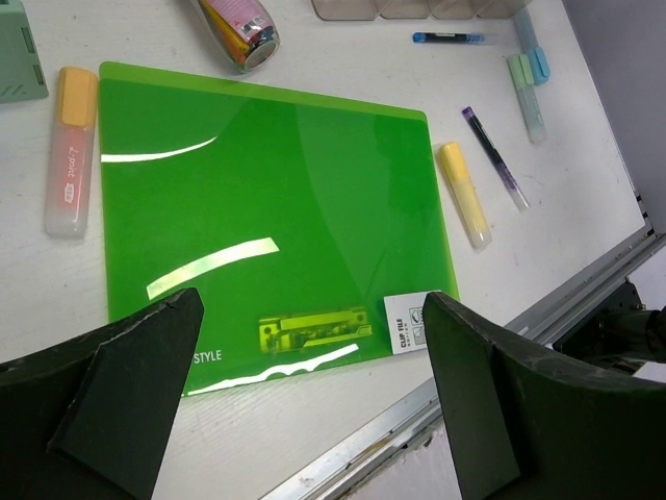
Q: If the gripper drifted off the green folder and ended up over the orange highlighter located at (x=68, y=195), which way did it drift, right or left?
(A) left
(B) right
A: A
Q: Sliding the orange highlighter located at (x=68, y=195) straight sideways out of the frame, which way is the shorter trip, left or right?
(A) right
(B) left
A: B
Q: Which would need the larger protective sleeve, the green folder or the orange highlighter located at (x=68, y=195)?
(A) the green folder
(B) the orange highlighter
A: A
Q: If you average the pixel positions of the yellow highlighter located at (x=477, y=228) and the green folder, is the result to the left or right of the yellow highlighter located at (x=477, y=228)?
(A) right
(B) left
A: B
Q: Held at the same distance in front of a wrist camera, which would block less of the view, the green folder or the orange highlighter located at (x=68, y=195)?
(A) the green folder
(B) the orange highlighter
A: B
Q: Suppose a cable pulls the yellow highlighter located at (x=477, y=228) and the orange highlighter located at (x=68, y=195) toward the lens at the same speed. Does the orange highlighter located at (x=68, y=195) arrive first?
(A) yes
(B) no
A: A
